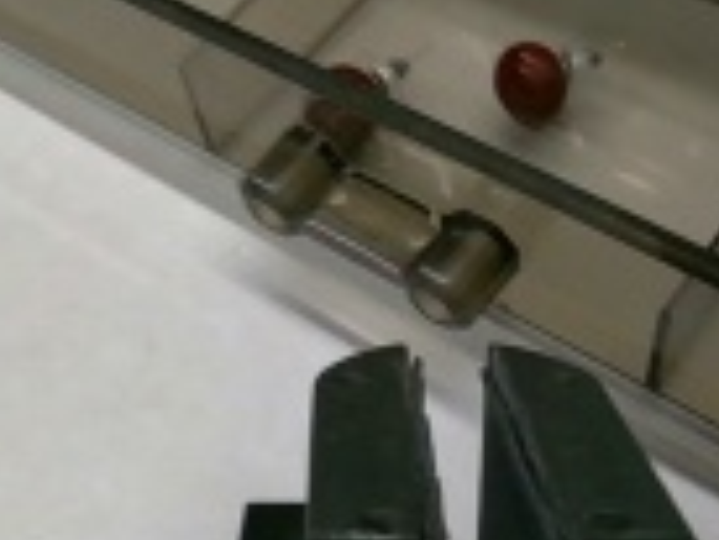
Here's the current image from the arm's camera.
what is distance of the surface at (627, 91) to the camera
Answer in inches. Roughly 6.6in from the viewpoint.
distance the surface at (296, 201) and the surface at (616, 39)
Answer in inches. They're about 2.4in apart.
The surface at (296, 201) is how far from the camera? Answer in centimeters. It's 14.0cm away.
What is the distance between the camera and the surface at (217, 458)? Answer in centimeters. Maybe 13.8cm.
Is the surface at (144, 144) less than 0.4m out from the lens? yep
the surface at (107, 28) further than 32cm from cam nope
